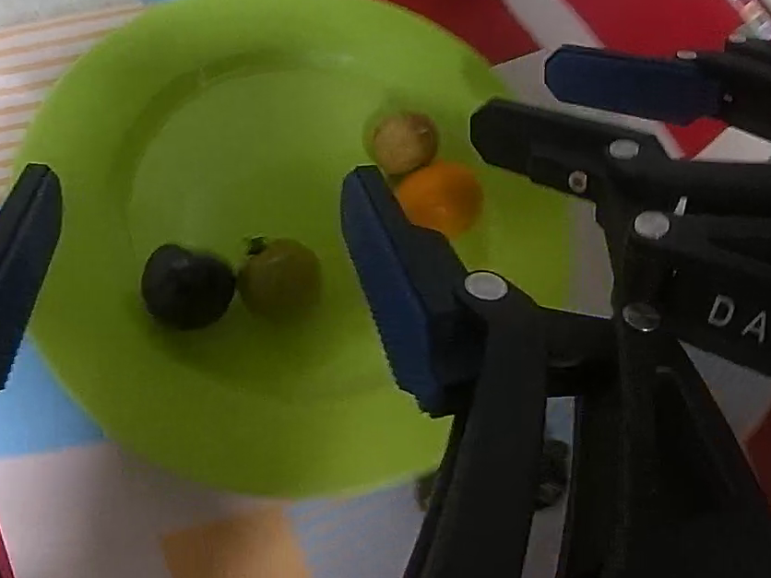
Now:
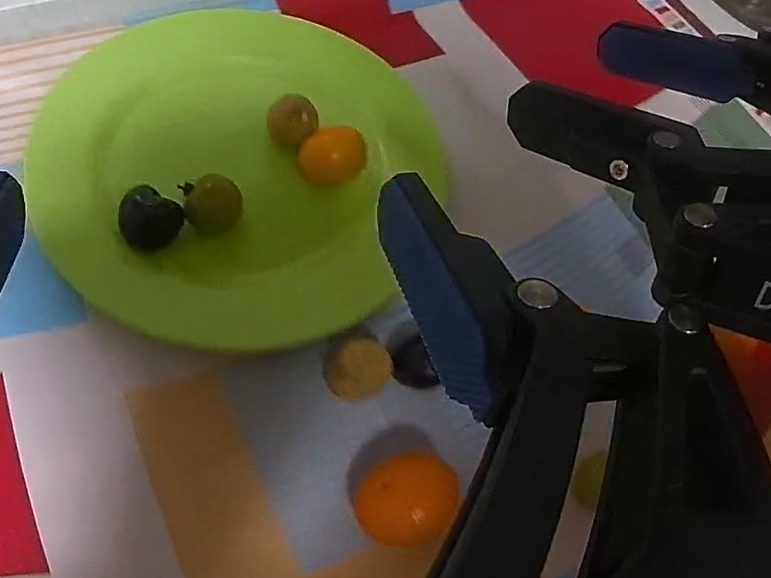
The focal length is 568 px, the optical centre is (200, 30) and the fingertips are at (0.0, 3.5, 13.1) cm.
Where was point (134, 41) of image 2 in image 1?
[158, 27]
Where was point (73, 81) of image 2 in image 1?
[74, 87]
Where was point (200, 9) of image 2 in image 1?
out of view
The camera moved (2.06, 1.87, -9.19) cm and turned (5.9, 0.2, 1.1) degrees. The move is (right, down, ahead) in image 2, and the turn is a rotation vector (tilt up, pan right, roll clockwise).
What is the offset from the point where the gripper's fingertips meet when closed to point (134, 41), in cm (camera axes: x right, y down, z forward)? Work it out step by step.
Same point in image 1: (158, 27)
Lens distortion: small
Corrected for the turn = (158, 27) rotated by (-5.9, -0.2, -1.1) degrees = (156, 87)
Disparity in y = 87 - 41 = 46 px
Pixels from centre = 87 - 30 = 57 px
Depth = (focal length × move down - pixels from centre × move ahead) / disparity = (568 × 1.87 - 57 × (-9.19)) / 46 = (1062.16 - (-523.83)) / 46 = 1585.99 / 46 = 34.5 cm
Right of the camera = (x - centre x) × depth / focal length = (134 - 200) × 34.5 / 568 = -4.0 cm
Down from the camera = (y - centre y) × depth / focal length = (41 - 30) × 34.5 / 568 = 0.7 cm
Offset = (right, down, depth) - fingertips = (-4.0, 0.7, 34.5) - (0.0, 3.5, 13.1) = (-4.0, -2.8, 21.4) cm
Between the fingers? no
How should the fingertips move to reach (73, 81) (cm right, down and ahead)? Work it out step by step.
Same point in image 1: (74, 87)
Lens distortion: small
Corrected for the turn = (74, 87) rotated by (-5.9, -0.2, -1.1) degrees = (72, 149)
Disparity in y = 149 - 81 = 68 px
Pixels from centre = 149 - 30 = 119 px
Depth = (focal length × move down - pixels from centre × move ahead) / disparity = (568 × 1.87 - 119 × (-9.19)) / 68 = (1062.16 - (-1093.61)) / 68 = 2155.77 / 68 = 31.7 cm
Right of the camera ≈ -7.3 cm
Down from the camera ≈ 2.9 cm
Offset = (right, down, depth) - fingertips = (-7.3, 2.9, 31.7) - (0.0, 3.5, 13.1) = (-7.3, -0.6, 18.6) cm
Between the fingers? no
